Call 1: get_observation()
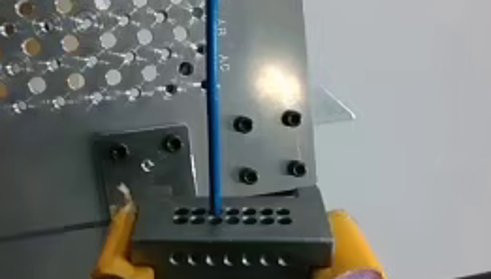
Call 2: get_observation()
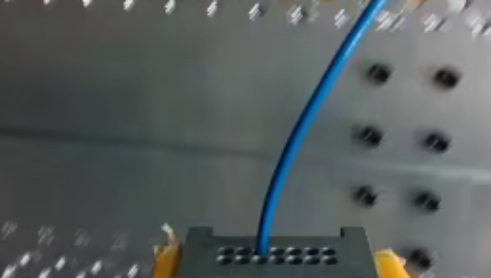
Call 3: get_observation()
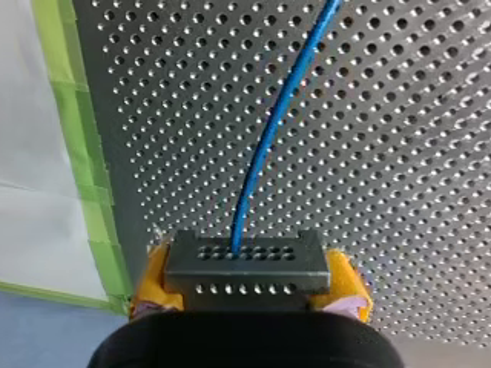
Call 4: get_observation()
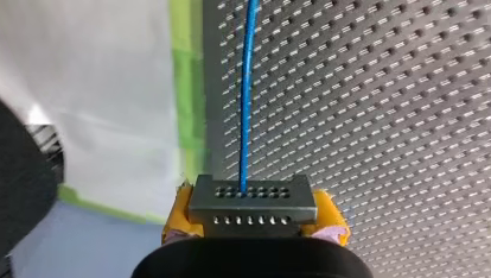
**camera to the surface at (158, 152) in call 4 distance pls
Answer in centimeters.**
54.9 cm

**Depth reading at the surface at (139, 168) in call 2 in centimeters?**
29.4 cm

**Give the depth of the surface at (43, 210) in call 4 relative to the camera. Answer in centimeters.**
67.0 cm

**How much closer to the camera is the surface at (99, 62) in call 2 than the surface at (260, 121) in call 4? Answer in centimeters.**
15.8 cm

